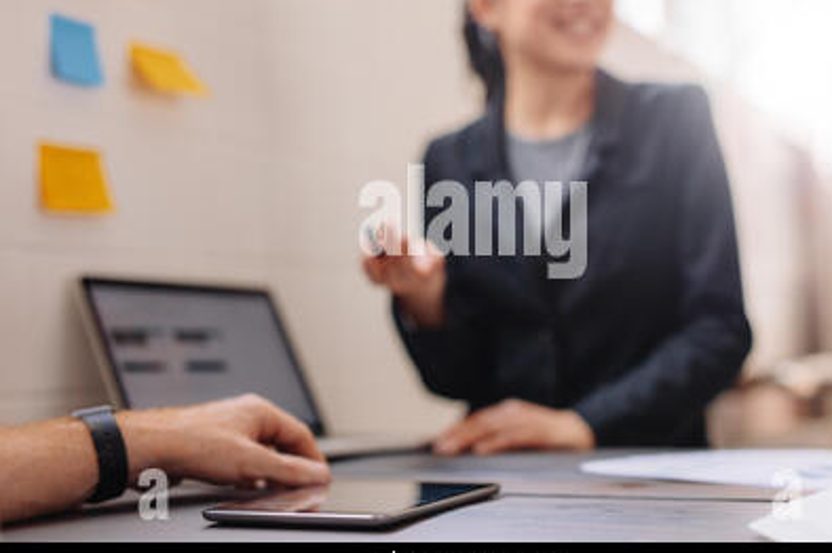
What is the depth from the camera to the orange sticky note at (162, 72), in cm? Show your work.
Edges: (129, 62), (206, 87)
Actual size parallel to the image plane ≈ 8.1 cm
Size in pixels = √((206 - 129)² + (87 - 62)²) = 81 px
Focal length ≈ 990 px
Distance from the camera = focal length · actual size / size in pixels = 990 · 8.1 / 81 = 99.0 cm
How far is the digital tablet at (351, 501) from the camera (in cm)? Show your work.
Edges: (215, 505), (470, 505)
Actual size parallel to the image plane ≈ 14.6 cm
Size in pixels = 470 - 215 = 255 px
Distance from the camera = focal length · actual size / size in pixels = 990 · 14.6 / 255 = 56.7 cm
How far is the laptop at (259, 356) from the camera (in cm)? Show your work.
Edges: (97, 353), (430, 440)
Actual size parallel to the image plane ≈ 32.8 cm
Size in pixels = √((430 - 97)² + (440 - 353)²) = 344 px
Distance from the camera = focal length · actual size / size in pixels = 990 · 32.8 / 344 = 94.4 cm
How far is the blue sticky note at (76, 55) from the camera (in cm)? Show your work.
Edges: (76, 19), (76, 85)
Actual size parallel to the image plane ≈ 6.1 cm
Size in pixels = 85 - 19 = 66 px
Distance from the camera = focal length · actual size / size in pixels = 990 · 6.1 / 66 = 91.5 cm
